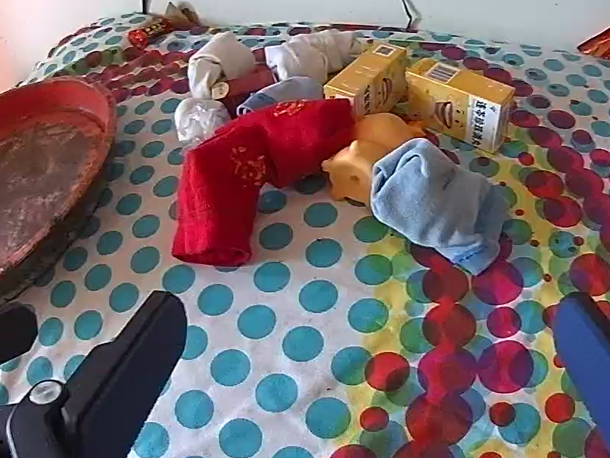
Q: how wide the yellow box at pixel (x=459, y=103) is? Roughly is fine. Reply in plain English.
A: Edge to edge, the yellow box at pixel (x=459, y=103) spans 6 centimeters.
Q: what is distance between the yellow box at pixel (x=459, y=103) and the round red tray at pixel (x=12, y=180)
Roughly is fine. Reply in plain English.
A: Going straight from the yellow box at pixel (x=459, y=103) to the round red tray at pixel (x=12, y=180) covers 44 centimeters.
